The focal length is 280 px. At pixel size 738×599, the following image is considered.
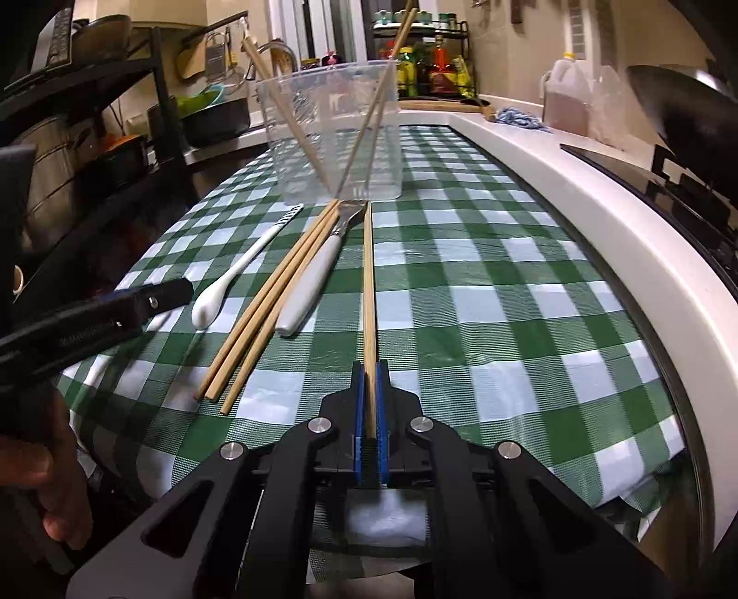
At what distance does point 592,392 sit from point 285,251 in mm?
242

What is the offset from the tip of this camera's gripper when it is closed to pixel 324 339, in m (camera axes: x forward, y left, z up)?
(0.029, 0.027, 0.015)

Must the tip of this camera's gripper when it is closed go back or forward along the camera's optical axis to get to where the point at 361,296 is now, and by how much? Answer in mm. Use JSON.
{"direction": "forward", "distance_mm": 52}

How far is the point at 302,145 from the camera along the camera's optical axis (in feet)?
0.863

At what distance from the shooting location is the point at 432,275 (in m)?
0.190

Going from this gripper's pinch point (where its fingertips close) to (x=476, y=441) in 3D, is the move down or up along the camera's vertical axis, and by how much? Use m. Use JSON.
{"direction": "down", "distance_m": 0.024}

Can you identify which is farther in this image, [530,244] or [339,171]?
[339,171]

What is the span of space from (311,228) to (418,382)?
0.173 meters

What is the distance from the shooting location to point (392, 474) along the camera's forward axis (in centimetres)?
6.5

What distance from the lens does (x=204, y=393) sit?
132mm

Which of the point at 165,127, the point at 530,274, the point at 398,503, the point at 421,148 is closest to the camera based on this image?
the point at 398,503

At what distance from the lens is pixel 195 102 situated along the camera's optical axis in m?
0.800

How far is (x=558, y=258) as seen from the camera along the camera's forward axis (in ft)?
0.635

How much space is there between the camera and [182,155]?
660 mm

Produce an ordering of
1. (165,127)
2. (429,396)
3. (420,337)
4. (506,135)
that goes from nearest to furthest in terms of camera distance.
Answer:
1. (429,396)
2. (420,337)
3. (506,135)
4. (165,127)

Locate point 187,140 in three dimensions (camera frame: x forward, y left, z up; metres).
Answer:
(0.608, 0.537, 0.476)

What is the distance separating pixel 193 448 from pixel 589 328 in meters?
0.237

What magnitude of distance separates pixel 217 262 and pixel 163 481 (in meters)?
0.194

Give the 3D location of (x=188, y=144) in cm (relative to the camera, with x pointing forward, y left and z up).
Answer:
(62.4, 54.1, 47.1)

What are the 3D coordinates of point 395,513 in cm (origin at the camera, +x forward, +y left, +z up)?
(8.6, -1.0, -8.2)

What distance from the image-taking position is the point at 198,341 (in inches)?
6.43

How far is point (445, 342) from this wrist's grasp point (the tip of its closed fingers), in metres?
0.047

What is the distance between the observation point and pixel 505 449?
65 millimetres

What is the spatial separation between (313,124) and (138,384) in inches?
11.00

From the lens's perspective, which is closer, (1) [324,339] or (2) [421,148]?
(1) [324,339]

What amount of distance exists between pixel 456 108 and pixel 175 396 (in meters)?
0.857
